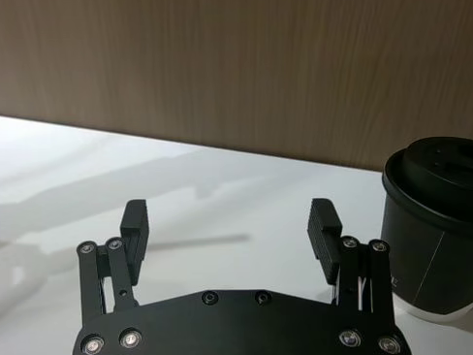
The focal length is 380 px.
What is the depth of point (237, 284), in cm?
29.7
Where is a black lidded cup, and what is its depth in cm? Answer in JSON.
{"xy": [453, 218], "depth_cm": 20.0}
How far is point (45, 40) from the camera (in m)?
0.468
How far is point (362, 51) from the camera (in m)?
0.357
